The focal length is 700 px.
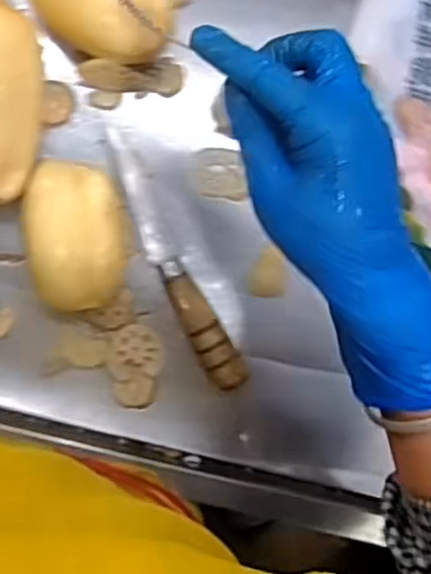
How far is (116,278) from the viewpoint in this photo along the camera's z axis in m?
0.489

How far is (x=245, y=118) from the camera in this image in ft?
1.090

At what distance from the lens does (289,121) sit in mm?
318

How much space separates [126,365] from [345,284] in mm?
230

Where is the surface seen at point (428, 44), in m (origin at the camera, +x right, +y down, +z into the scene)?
(0.167, -0.192, 0.552)

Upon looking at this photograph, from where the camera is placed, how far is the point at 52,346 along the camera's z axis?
52.2 centimetres

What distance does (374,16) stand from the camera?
540 mm

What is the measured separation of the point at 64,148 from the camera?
503 mm

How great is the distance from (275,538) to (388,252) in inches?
10.48

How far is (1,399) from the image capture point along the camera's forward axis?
51.8cm

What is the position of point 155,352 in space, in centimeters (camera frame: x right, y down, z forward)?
(-4.6, 4.5, 52.9)

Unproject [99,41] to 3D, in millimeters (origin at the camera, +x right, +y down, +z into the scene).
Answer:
(-81, -173, 465)

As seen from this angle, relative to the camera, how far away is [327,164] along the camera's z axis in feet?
1.050

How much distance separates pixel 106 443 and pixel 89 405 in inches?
1.11

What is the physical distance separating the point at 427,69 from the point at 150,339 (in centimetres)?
29.9

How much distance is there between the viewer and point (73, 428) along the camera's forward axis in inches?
20.77
